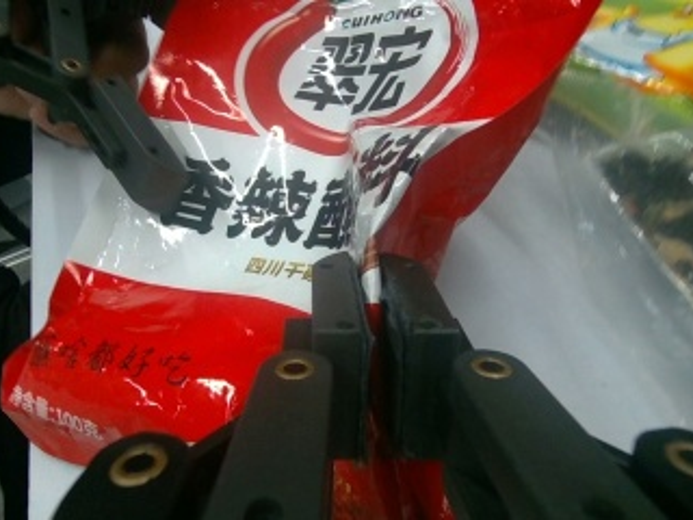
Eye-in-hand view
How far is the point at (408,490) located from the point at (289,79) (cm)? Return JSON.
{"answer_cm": 15.9}

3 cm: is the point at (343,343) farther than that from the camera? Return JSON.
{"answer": true}

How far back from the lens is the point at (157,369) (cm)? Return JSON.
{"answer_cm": 11.0}

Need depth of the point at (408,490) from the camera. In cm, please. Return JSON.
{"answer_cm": 8.6}

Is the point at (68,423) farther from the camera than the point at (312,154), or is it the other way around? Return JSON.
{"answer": "point at (312,154)"}

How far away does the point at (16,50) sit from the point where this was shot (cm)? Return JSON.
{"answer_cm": 15.1}

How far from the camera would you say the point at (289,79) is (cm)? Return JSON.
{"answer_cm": 19.0}

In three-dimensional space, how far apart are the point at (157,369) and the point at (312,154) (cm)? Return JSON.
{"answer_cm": 9.9}

